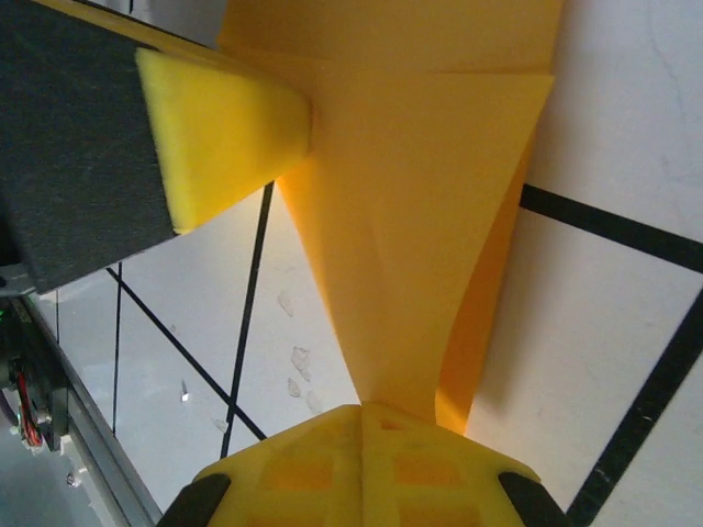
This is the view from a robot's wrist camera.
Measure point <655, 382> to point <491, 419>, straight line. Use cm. 3.0
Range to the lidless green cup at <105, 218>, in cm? not in view
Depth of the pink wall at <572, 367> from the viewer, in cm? no pink wall in view
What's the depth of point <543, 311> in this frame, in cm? 7.6
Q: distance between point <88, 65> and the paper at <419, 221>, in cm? 6.6
